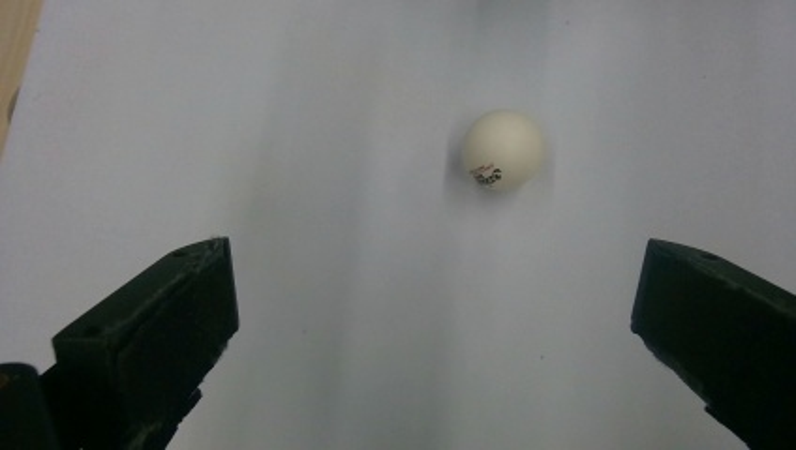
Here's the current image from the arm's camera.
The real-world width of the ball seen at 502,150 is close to 4.0 cm.
